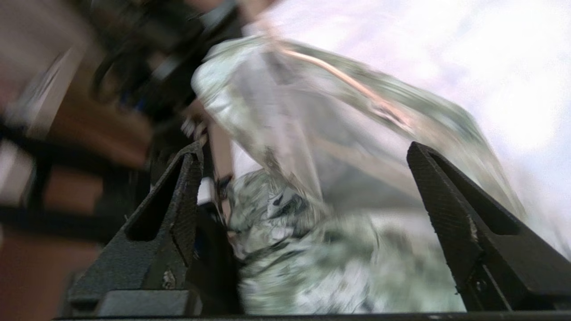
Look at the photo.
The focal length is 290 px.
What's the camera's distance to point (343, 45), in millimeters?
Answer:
Its depth is about 576 millimeters.
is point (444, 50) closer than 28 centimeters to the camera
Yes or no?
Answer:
no
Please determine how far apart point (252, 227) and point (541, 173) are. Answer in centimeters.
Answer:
The distance is about 38.9 centimeters.
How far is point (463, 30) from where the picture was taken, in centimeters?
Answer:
I'd estimate 43.5 centimeters.
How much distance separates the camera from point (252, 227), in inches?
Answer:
The depth is 19.1 inches.
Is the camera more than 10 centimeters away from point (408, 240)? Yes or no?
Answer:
yes
